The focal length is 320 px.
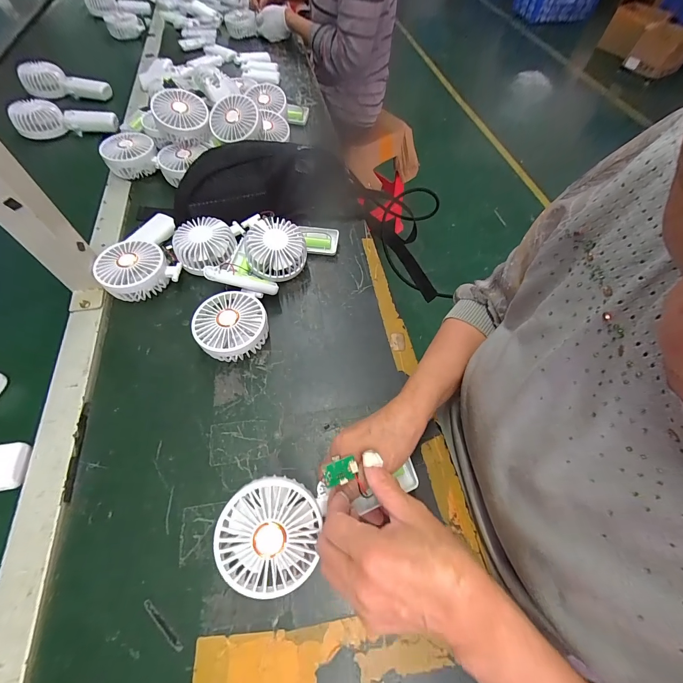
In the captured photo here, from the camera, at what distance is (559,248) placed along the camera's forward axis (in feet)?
0.781

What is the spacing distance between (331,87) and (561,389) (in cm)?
107.8

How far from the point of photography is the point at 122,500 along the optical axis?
0.324 meters

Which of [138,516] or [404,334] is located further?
[404,334]

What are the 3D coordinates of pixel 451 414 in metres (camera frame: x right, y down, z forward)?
(0.132, 0.088, 0.381)

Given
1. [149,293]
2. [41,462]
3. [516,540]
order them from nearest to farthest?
[516,540]
[41,462]
[149,293]

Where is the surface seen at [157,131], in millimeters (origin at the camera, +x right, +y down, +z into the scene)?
(-322, -367, 554)

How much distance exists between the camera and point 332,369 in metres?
0.404

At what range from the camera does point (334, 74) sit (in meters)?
0.895

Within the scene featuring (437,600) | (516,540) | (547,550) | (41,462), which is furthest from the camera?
(41,462)

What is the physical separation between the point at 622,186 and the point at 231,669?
462mm

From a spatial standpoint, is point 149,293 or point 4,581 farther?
point 149,293

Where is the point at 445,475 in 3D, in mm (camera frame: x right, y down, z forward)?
(111, 143, 339)

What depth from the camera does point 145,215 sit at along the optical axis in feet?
1.712

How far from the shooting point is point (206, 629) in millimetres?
275

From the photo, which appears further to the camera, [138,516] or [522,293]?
[138,516]

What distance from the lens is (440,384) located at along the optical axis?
0.999 feet

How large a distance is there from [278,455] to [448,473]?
0.185 m

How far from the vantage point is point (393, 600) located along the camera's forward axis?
20.4 cm

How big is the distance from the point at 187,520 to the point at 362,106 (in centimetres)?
115.9

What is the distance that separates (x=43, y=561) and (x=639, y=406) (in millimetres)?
494

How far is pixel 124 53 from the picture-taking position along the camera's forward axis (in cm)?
88.4

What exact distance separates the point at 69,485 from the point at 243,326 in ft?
0.787
